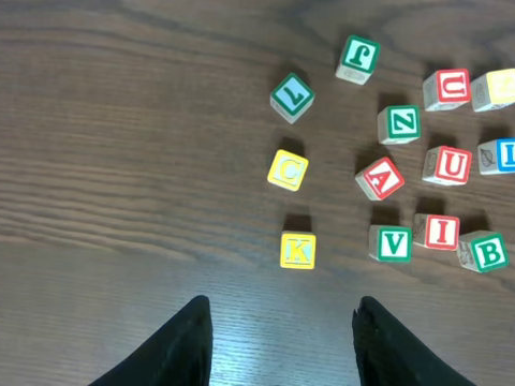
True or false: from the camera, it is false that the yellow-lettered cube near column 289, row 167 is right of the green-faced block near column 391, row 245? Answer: true
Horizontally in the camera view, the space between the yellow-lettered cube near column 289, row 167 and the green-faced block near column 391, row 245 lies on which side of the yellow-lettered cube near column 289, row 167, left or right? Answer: right
